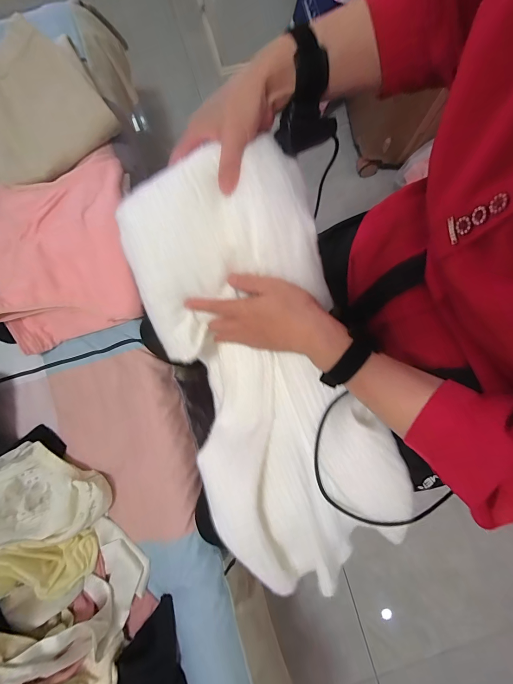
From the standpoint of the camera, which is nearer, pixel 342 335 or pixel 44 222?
pixel 342 335

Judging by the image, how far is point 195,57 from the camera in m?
1.214

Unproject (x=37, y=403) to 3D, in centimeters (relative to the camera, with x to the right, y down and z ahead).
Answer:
(-39.3, 11.1, 56.8)

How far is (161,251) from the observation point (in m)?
0.325

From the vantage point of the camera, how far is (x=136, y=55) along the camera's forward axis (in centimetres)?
114.8

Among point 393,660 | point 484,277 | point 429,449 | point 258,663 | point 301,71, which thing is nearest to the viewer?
point 484,277

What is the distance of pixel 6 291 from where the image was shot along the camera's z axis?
1.723 ft

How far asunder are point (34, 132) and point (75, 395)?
1.653 feet

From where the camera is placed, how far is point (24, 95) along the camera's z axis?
0.589 metres

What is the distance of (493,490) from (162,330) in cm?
35.0

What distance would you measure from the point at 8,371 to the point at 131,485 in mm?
317

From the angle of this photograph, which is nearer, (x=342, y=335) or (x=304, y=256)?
(x=342, y=335)

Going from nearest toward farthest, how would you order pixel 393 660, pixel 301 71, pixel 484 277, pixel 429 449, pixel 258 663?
pixel 484 277 < pixel 429 449 < pixel 301 71 < pixel 258 663 < pixel 393 660

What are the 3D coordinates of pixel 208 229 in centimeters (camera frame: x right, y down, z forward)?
(-4.9, -11.5, 32.6)

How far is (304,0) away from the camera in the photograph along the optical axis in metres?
0.890

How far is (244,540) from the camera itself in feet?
1.261

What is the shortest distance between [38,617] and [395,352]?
606 mm

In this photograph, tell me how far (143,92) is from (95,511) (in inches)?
50.98

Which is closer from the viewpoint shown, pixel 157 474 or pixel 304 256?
pixel 304 256

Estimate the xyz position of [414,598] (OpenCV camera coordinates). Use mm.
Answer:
(439, 710, 876)

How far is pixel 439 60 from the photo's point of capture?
1.036ft

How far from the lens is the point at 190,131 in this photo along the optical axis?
1.096 ft

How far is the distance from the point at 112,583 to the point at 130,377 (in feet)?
1.070
